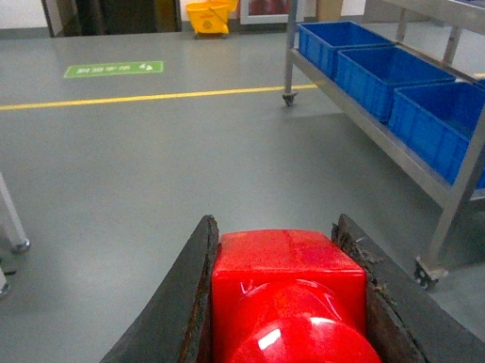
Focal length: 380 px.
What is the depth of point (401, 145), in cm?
134.1
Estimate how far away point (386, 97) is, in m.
1.436
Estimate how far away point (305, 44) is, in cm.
213.0
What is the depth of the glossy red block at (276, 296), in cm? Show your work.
Real size ~ 2.9 cm
Edges: (213, 296), (365, 296)
Apparent size = 365 - 213 = 152 px
Depth = focal length * real size / apparent size = 380 * 2.9 / 152 = 7.2 cm
